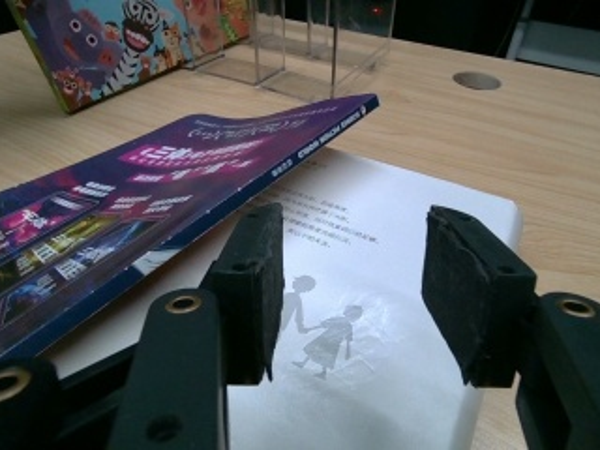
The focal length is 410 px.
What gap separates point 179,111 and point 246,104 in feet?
0.195

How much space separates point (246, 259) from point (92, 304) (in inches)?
2.98

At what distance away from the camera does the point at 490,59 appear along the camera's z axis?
0.468 meters

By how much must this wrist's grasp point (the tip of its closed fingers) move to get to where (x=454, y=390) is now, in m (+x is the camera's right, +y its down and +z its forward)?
(0.035, 0.047, 0.016)

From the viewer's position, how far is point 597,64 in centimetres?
149.6

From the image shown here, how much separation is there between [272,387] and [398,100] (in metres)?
0.320

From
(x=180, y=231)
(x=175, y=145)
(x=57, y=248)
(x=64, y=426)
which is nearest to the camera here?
(x=64, y=426)

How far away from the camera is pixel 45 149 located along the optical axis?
1.043 ft

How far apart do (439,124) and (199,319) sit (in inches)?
12.82

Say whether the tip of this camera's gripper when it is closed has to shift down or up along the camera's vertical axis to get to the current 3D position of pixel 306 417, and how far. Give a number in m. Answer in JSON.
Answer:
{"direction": "down", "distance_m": 0.052}

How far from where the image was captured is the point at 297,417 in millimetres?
123

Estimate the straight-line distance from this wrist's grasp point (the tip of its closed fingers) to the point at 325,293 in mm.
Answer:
50

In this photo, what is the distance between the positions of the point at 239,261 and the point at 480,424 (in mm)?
134

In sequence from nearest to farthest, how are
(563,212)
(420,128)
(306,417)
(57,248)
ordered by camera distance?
(306,417), (57,248), (563,212), (420,128)

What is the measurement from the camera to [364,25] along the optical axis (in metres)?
0.366

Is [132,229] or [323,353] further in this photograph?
[132,229]

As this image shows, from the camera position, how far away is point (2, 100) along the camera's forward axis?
38.2 centimetres

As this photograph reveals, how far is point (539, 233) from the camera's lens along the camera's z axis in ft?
0.786

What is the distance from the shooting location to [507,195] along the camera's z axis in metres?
0.269

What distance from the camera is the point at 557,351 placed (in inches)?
2.31

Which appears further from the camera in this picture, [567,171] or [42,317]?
[567,171]

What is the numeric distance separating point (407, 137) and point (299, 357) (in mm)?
238

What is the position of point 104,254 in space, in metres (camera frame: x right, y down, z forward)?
(-0.077, 0.011, 0.164)

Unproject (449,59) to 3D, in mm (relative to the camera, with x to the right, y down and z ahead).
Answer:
(175, -195, 467)

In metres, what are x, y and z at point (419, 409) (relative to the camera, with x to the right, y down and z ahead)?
(0.037, 0.057, 0.124)

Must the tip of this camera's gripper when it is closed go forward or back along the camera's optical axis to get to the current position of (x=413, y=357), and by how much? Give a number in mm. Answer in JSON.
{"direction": "forward", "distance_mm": 25}

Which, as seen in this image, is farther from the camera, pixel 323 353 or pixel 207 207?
pixel 207 207
